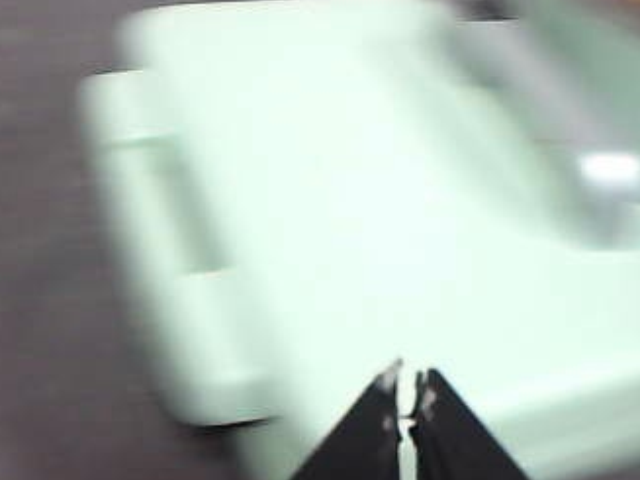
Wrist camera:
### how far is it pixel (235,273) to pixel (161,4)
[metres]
about 0.334 m

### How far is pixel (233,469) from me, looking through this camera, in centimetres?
about 36.9 cm

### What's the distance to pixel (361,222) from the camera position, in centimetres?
about 34.2 cm

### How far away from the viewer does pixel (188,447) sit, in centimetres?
about 37.4 cm

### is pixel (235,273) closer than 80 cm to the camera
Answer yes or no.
yes

